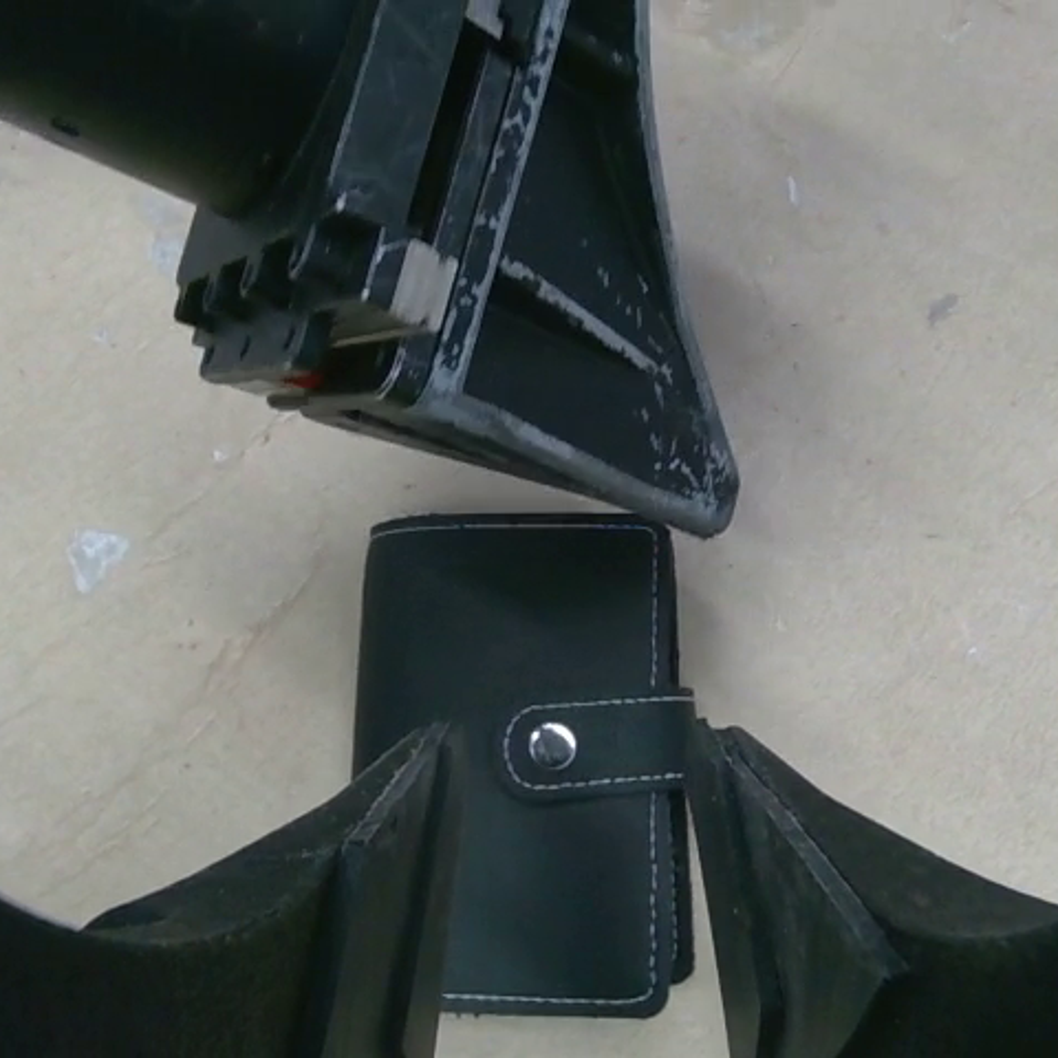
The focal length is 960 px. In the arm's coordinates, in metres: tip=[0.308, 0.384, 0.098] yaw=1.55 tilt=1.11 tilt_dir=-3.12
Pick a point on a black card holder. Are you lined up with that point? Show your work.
Black card holder: at (519, 616)
Spot straight below the gripper: (604, 812)
Error right in the image ≈ -0.018 m
Error up in the image ≈ 0.042 m
Image right, in the arm's axes = (cos(yaw), sin(yaw)) = (cos(1.55), sin(1.55)) = (0.021, 1.000)
Image up, in the arm's axes = (-sin(yaw), cos(yaw)) = (-1.000, 0.021)
Move = error right × image right + error up × image up = -0.018 × (0.021, 1.000) + 0.042 × (-1.000, 0.021) = (-0.042, -0.017) m
Target = tip + move = (0.308, 0.384) + (-0.042, -0.017) = (0.266, 0.367) m
Length of the move = √((-0.042)² + (-0.017)²) = 0.045 m
Lined up (within 0.02 m)? 0.045 ≥ 0.02, so no
